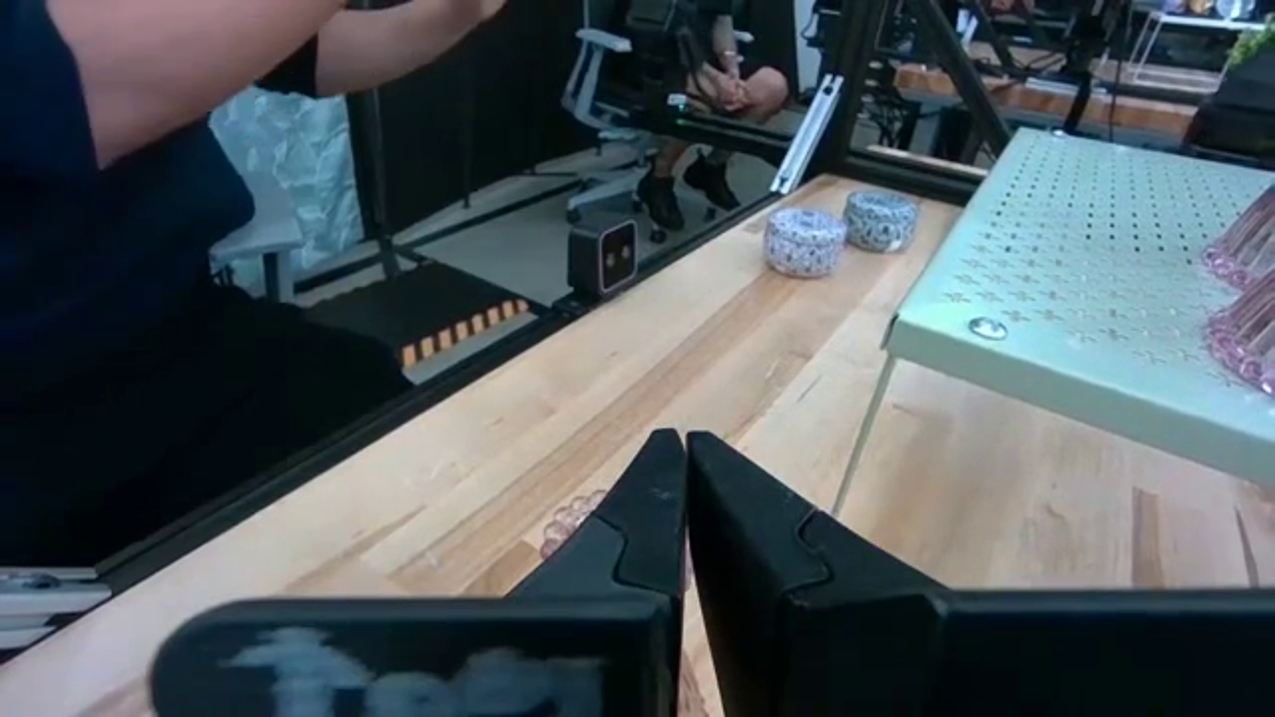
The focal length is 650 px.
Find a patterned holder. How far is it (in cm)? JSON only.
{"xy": [879, 210], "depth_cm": 54.9}
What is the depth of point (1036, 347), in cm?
16.5
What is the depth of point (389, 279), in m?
2.248
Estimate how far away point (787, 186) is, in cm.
68.1
